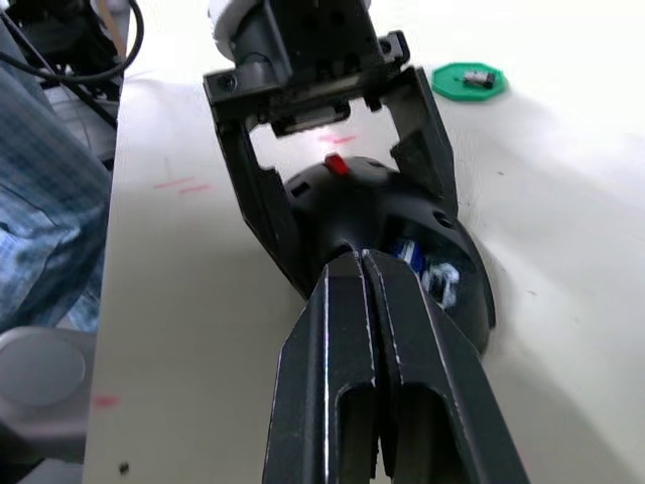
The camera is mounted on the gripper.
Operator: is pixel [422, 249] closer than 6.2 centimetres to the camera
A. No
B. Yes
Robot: A
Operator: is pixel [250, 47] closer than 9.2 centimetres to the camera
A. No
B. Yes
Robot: A
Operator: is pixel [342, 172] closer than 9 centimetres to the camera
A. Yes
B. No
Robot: B
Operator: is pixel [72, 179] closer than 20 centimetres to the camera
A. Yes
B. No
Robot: B
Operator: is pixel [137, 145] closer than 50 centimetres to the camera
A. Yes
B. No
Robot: A
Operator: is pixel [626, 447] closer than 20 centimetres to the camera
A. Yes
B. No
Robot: A
